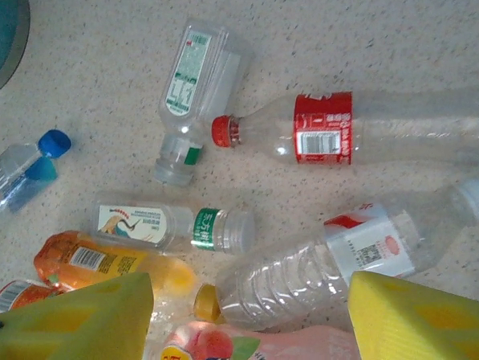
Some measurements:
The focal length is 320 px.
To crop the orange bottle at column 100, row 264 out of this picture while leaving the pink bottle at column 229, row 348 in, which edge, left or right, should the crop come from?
Left
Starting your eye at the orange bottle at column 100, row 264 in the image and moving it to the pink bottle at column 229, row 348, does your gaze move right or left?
Right
